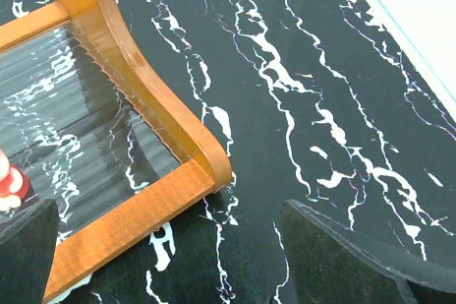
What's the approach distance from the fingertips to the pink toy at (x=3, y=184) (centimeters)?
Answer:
3.2 centimeters
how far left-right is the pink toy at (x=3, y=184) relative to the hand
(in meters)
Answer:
0.081 meters to the left
